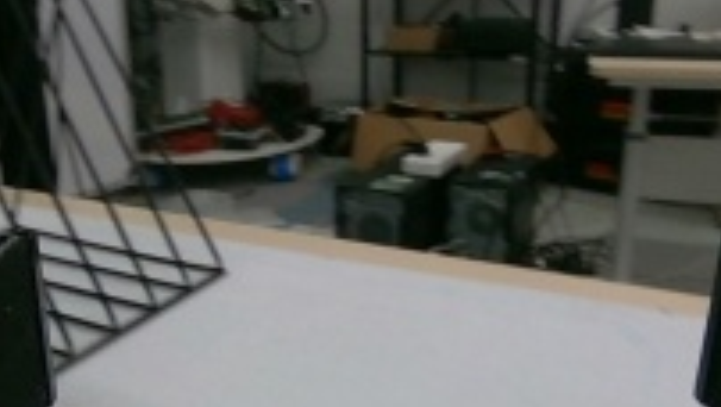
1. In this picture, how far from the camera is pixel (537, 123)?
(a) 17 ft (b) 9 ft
b
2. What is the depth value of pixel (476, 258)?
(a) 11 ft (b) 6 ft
b
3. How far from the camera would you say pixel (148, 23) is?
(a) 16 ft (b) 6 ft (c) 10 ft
c
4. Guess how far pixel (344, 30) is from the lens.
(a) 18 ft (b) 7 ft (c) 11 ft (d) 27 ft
c
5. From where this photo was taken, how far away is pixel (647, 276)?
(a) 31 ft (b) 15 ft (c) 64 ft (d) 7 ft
d
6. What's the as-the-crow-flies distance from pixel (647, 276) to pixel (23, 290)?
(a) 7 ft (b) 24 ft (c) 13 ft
a
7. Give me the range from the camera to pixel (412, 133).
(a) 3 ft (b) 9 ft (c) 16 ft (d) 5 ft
b
